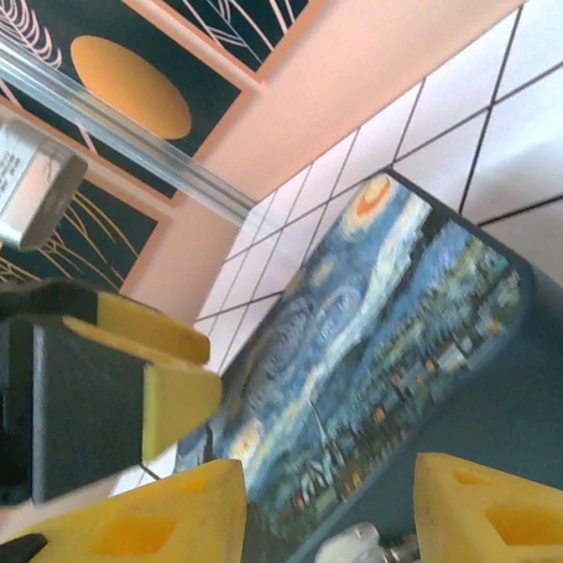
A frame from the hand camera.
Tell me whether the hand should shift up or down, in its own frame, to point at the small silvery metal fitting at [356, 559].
It's down in the gripper's frame.

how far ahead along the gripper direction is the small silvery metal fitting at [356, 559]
1.7cm from the fingertips.

